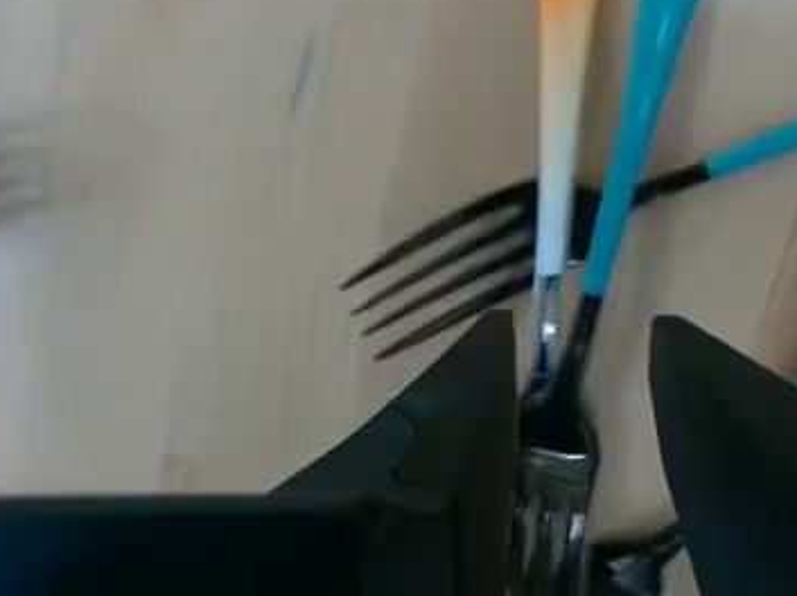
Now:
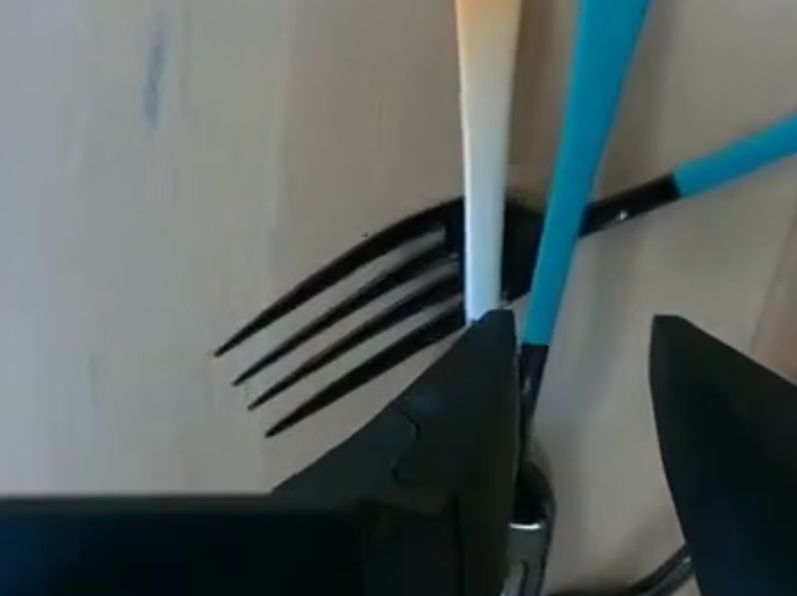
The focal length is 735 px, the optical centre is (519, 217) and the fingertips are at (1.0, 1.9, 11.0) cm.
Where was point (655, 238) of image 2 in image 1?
[690, 214]
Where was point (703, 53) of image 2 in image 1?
[731, 62]
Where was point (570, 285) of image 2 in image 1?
[621, 250]
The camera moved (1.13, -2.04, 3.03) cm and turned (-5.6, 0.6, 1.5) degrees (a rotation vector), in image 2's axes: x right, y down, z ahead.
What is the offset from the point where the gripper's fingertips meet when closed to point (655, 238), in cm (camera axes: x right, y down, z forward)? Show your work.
In image 1: (690, 214)
Lens distortion: small
Without the rotation = (690, 214) rotated by (5.6, -0.6, -1.5) degrees = (682, 138)
Disparity in y = 138 - 238 = -100 px
Pixels from centre = 138 - 217 = -79 px
Depth = (focal length * move down - pixels from centre * move ahead) / disparity = (735 * (-2.04) - (-79) * 3.03) / (-100) = (-1499.4 - (-239.37)) / (-100) = -1260.03 / (-100) = 12.6 cm
Right of the camera = (x - centre x) * depth / focal length = (655 - 519) * 12.6 / 735 = 2.3 cm
Down from the camera = (y - centre y) * depth / focal length = (238 - 217) * 12.6 / 735 = 0.4 cm
From the fingertips = (right, down, depth) - fingertips = (2.3, 0.4, 12.6) - (1.0, 1.9, 11.0) = (1.3, -1.5, 1.6) cm
Between the fingers? no
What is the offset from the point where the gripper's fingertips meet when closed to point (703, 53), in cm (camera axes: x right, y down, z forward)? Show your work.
In image 1: (731, 62)
Lens distortion: small
Without the rotation = (731, 62) rotated by (5.6, -0.6, -1.5) degrees = (723, -20)
Disparity in y = -20 - 53 = -73 px
Pixels from centre = -20 - 217 = -237 px
Depth = (focal length * move down - pixels from centre * move ahead) / disparity = (735 * (-2.04) - (-237) * 3.03) / (-73) = (-1499.4 - (-718.11)) / (-73) = -781.29 / (-73) = 10.7 cm
Right of the camera = (x - centre x) * depth / focal length = (703 - 519) * 10.7 / 735 = 2.7 cm
Down from the camera = (y - centre y) * depth / focal length = (53 - 217) * 10.7 / 735 = -2.4 cm
From the fingertips = (right, down, depth) - fingertips = (2.7, -2.4, 10.7) - (1.0, 1.9, 11.0) = (1.7, -4.3, -0.3) cm
Between the fingers? no
